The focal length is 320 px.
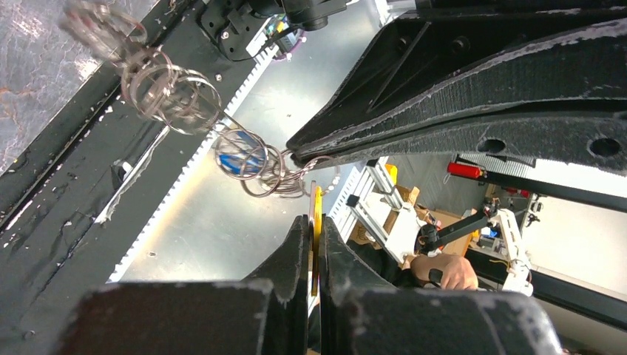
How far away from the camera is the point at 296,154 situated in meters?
0.14

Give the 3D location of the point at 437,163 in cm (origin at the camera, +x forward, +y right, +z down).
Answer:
(370.5, 138.0, -16.8)

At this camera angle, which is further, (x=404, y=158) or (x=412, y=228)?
(x=404, y=158)

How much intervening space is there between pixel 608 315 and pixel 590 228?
3.238ft

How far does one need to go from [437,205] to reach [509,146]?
4.19m

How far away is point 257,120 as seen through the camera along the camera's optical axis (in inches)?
19.58

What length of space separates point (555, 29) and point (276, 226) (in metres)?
0.53

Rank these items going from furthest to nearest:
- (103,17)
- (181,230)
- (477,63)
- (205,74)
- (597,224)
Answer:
(597,224) > (181,230) > (205,74) > (103,17) > (477,63)

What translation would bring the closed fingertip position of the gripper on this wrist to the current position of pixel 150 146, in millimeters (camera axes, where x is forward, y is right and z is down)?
(230, -199, -56)

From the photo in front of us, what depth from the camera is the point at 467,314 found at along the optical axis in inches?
1.22

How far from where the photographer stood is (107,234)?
1.193ft

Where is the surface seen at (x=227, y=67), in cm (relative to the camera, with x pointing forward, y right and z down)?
(43.4, -12.4, -15.1)

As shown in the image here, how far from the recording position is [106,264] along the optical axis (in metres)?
0.37

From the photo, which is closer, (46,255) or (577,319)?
(46,255)

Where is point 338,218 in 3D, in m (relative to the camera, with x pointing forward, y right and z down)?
(0.747, 0.046, 0.094)

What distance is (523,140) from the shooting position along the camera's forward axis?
0.373ft

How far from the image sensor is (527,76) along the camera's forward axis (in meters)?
0.10

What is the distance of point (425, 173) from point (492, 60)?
11.618ft

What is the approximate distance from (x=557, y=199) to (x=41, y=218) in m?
4.74

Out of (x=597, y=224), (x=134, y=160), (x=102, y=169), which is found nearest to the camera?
(x=102, y=169)

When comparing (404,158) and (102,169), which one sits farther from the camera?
(404,158)

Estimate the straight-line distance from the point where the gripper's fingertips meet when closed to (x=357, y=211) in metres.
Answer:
0.62

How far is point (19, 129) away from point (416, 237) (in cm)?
87.3

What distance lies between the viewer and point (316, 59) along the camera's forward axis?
571 mm

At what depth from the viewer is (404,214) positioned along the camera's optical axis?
0.95 m

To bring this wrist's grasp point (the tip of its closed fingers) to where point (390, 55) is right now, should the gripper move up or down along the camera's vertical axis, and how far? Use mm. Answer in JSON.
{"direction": "up", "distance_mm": 76}

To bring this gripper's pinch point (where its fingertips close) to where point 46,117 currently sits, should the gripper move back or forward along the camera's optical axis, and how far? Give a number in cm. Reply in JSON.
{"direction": "forward", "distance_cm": 15.2}
